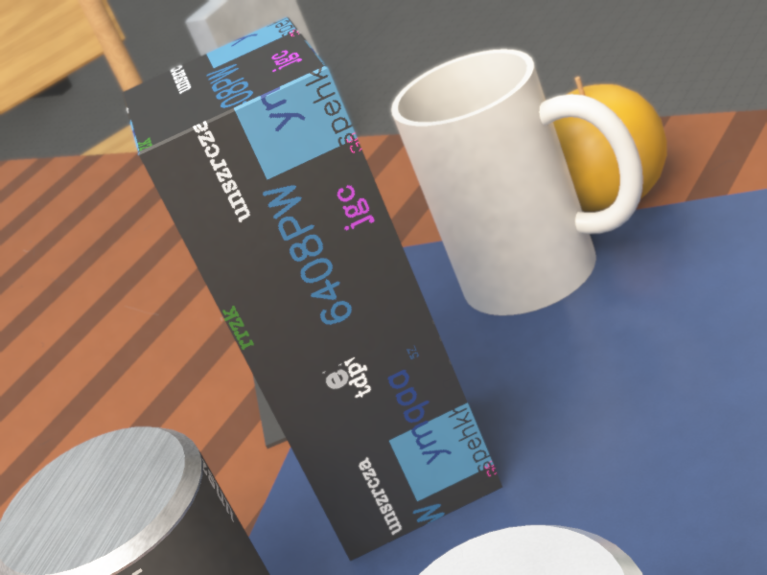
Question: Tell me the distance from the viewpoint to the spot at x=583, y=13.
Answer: 268.1cm.

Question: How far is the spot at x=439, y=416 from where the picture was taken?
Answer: 49.0cm.

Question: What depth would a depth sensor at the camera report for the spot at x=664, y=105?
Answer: 222.3cm.

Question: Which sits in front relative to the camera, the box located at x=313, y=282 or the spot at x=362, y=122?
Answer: The box located at x=313, y=282.

